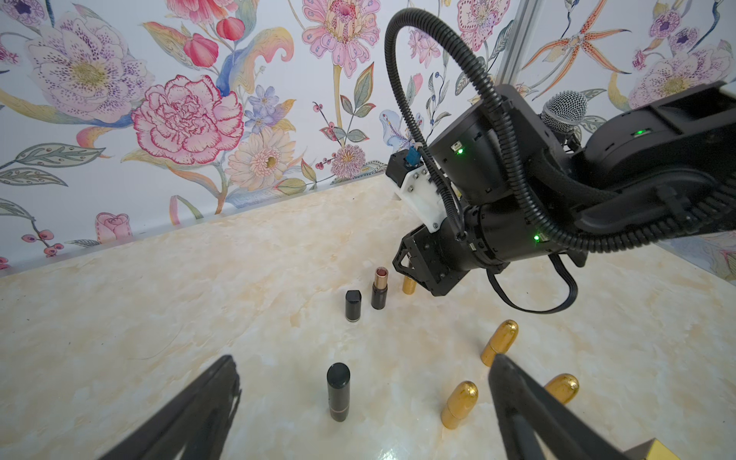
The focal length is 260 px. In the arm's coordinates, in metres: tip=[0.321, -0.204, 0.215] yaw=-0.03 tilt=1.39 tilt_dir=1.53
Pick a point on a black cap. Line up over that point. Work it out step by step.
Black cap: at (354, 294)
Where the gripper would land: below the image
Offset right in the image ≈ -0.004 m
Offset up in the image ≈ 0.164 m
Image right, in the arm's axes = (cos(yaw), sin(yaw)) = (cos(-0.03), sin(-0.03)) = (1.000, -0.030)
Image up, in the arm's axes = (-sin(yaw), cos(yaw)) = (0.030, 1.000)
Move = offset right · image right + offset up · image up = -0.004 · (1.000, -0.030) + 0.164 · (0.030, 1.000) = (0.001, 0.164) m
New position = tip + move = (0.321, -0.204) + (0.001, 0.164) = (0.322, -0.040) m
Distance to move = √(0.001² + 0.164²) = 0.164 m
Lined up before the move (within 0.02 m)? 0.164 ≥ 0.02, so no
